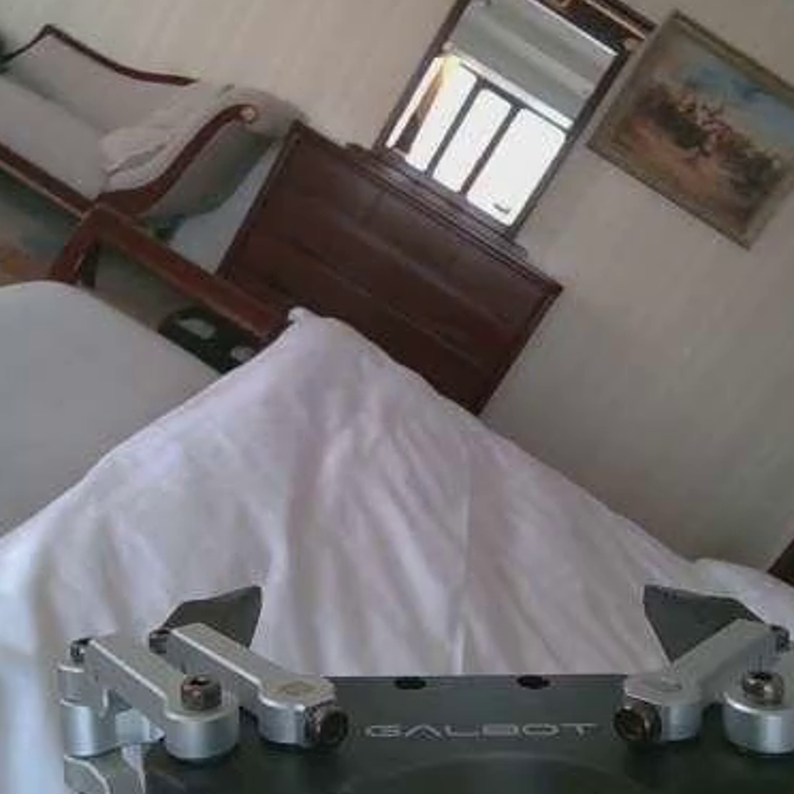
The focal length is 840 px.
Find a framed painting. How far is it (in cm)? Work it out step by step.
Location: (701, 122)
Endpoints: (629, 77), (792, 183)
Size in the image = sqrt((792 - 629)**2 + (183 - 77)**2) = 194 px
Actual size ~ 80.1 cm
Depth = focal length * actual size / size in the image = 840 * 80.1 / 194 = 346.8 cm
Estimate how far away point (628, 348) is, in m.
3.663
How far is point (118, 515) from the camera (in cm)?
75.5
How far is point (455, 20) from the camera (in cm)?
334.6
